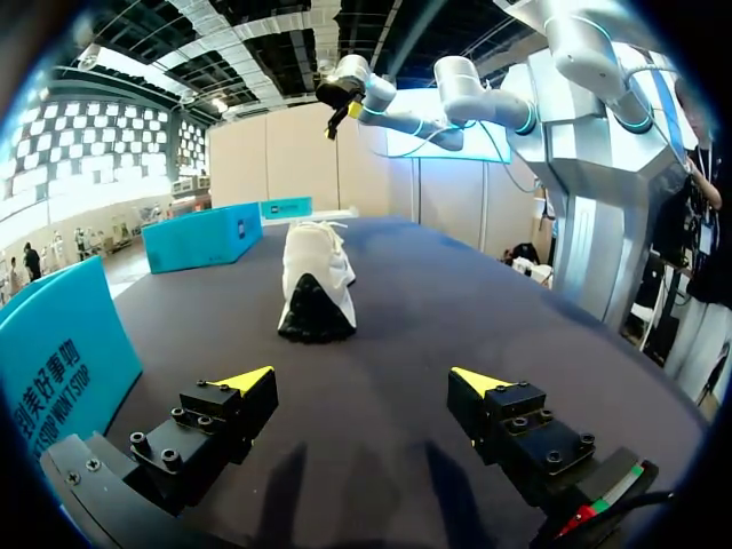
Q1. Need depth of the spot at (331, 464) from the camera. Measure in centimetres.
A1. 12.6 cm

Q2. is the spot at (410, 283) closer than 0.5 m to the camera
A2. Yes

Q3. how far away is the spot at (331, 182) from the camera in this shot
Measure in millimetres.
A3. 2311 mm

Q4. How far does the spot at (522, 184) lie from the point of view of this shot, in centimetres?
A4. 235.1 cm

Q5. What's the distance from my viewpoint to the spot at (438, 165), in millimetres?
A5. 2243 mm

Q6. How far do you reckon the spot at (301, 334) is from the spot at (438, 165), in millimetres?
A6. 2502 mm

